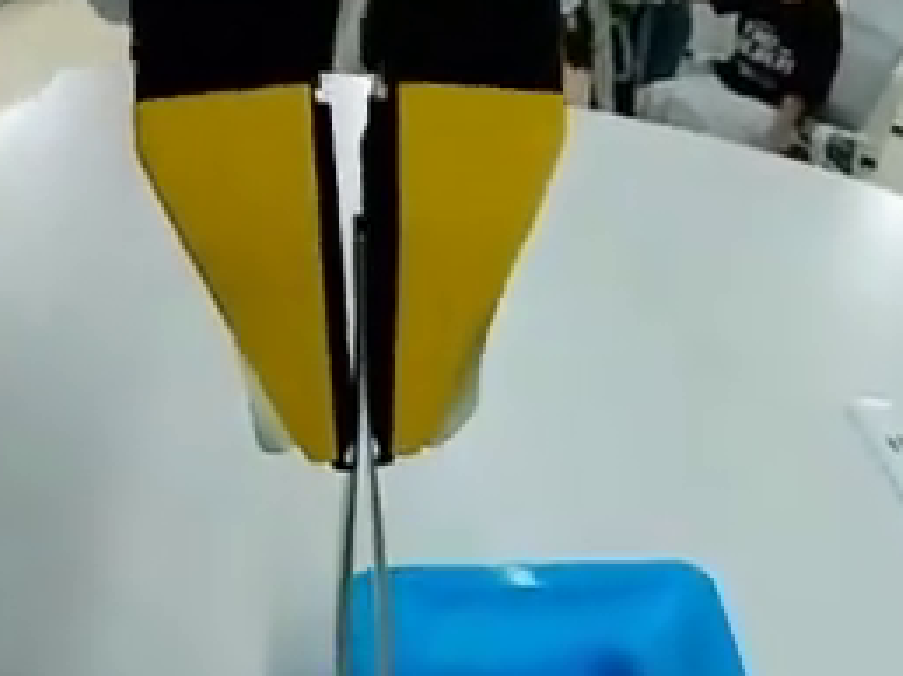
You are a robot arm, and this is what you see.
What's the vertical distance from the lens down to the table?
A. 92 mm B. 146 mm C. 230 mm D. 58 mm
C
